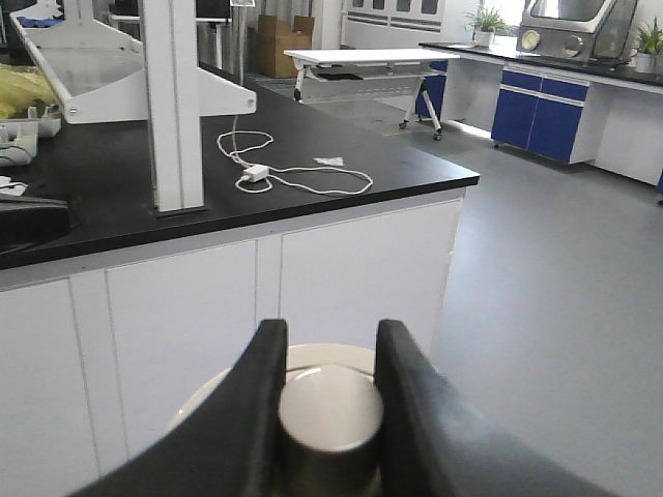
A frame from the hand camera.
Checking: how far is the point at x=617, y=373 from my camera right now?
roughly 1816 mm
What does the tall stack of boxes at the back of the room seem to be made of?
Brown cardboard
distance camera the point at x=365, y=468
roughly 104 mm
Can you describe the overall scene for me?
This looks like a laboratory or workshop with long dark-topped benches, white and blue cabinets, and a smooth grey floor. A white cable lies on the nearest bench, and a white table on wheels stands farther back near some potted plants. At the bottom, dark gripper fingers frame a pale rounded object.
Which is closer to the camera if you compare the spot at x=330, y=409 and the point at x=170, y=87?
the spot at x=330, y=409
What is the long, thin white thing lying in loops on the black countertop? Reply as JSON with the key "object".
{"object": "white cable with a small block attached"}
